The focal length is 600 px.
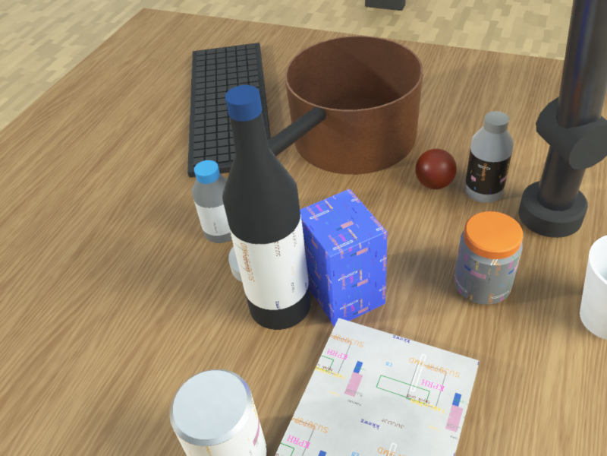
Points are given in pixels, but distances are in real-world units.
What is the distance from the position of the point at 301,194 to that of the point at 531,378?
395 mm

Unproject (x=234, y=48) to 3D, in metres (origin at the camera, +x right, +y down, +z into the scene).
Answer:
(-0.130, -0.340, 1.143)

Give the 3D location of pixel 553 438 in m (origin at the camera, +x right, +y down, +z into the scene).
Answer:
(0.248, 0.208, 0.598)

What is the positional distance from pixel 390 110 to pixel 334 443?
0.446 meters

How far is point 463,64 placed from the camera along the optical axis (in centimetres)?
107.2

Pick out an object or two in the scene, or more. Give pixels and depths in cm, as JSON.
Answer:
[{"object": "ball", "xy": [435, 169], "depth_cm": 81.7}, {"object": "can", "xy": [216, 416], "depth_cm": 52.4}, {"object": "jar", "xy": [488, 257], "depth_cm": 65.4}, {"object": "keyboard", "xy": [211, 101], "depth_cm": 102.6}]

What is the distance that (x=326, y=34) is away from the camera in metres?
1.185

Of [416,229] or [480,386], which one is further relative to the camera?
[416,229]

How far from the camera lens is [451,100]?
1001mm

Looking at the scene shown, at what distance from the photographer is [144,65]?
3.802 ft

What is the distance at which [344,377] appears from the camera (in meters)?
0.633

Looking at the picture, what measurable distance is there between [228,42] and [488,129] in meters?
0.624

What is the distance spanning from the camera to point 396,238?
0.799 metres

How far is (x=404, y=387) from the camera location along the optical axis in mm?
619

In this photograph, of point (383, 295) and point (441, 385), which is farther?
point (383, 295)

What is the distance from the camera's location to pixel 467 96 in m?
1.006

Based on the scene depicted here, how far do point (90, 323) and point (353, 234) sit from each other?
1.148 ft

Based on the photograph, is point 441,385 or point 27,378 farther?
point 27,378
